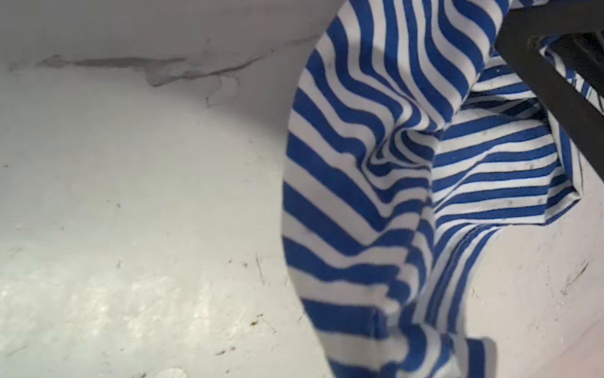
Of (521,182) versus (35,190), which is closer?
(35,190)

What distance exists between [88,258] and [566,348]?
34.3 centimetres

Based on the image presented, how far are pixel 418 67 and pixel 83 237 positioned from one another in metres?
0.110

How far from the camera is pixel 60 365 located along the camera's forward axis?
0.495 ft

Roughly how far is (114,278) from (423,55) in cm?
11.5

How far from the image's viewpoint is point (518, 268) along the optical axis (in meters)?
0.268

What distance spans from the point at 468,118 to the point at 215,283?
114 mm

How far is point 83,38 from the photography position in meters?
0.125

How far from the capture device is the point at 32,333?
14.4cm

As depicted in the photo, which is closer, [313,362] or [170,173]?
[170,173]

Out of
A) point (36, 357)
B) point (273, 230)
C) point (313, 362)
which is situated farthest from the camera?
point (313, 362)

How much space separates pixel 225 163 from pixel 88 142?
3.7cm

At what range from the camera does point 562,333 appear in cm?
32.9

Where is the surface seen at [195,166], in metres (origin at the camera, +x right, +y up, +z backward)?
(-0.030, 0.007, -0.150)

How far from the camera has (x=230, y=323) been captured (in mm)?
175

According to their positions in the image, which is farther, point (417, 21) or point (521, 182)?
point (521, 182)

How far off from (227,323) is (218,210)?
0.041 m

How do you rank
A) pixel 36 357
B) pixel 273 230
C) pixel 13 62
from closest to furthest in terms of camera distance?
pixel 13 62, pixel 36 357, pixel 273 230

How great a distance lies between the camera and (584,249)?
0.309 metres

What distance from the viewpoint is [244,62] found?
0.479 ft

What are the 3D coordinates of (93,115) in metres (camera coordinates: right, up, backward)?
(-0.051, 0.018, -0.133)

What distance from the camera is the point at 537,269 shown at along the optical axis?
0.917 ft

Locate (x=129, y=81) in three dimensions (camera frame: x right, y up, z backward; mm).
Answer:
(-43, 26, -133)
